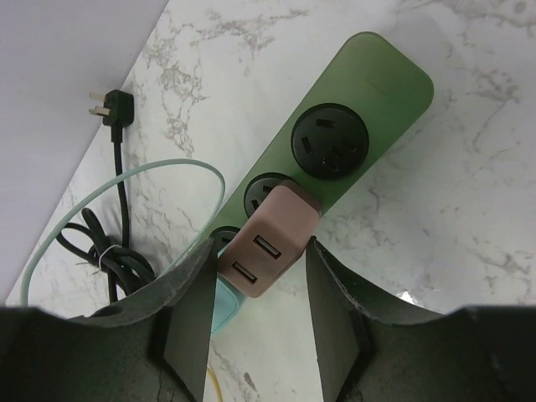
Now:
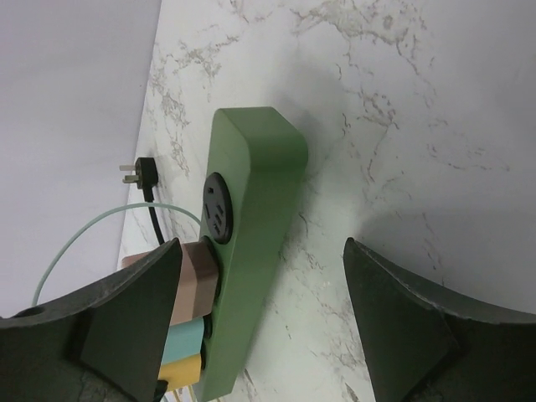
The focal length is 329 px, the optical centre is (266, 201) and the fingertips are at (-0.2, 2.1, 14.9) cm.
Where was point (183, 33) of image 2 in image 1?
[218, 4]
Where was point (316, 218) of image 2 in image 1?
[393, 192]
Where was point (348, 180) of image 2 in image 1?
[445, 153]
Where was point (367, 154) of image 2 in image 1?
[474, 127]
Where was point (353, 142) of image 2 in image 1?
[458, 116]
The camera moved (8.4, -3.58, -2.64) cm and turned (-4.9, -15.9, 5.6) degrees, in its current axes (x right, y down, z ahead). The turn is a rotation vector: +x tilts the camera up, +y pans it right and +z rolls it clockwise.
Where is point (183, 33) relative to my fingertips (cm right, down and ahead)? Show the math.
Match in image 1: (218, 4)
Lens distortion: small
With the camera's turn undone = (218, 4) rotated by (4.9, 15.9, -5.6) degrees = (288, -33)
Disparity in x = 288 - 183 = 105 px
Pixels from centre = 288 - 266 = 22 px
Depth = (focal length * move right - pixels from centre * move ahead) / disparity = (329 * 8.4 - 22 * (-2.64)) / 105 = (2763.6 - (-58.08)) / 105 = 2821.68 / 105 = 26.9 cm
Right of the camera: about -6.9 cm
Down from the camera: about -14.0 cm
Offset = (right, down, depth) - fingertips = (-6.9, -14.0, 26.9) - (-0.2, 2.1, 14.9) = (-6.7, -16.1, 12.0) cm
Between the fingers? no
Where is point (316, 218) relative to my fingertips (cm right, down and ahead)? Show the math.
Match in image 1: (393, 192)
Lens distortion: small
With the camera's turn undone = (393, 192) rotated by (4.9, 15.9, -5.6) degrees = (512, 140)
Disparity in x = 512 - 316 = 196 px
Pixels from centre = 512 - 266 = 246 px
Depth = (focal length * move right - pixels from centre * move ahead) / disparity = (329 * 8.4 - 246 * (-2.64)) / 196 = (2763.6 - (-649.44)) / 196 = 3413.04 / 196 = 17.4 cm
Right of the camera = (x - centre x) * depth / focal length = (316 - 266) * 17.4 / 329 = 2.6 cm
Down from the camera = (y - centre y) * depth / focal length = (218 - 201) * 17.4 / 329 = 0.9 cm
Offset = (right, down, depth) - fingertips = (2.6, 0.9, 17.4) - (-0.2, 2.1, 14.9) = (2.8, -1.2, 2.5) cm
Between the fingers? no
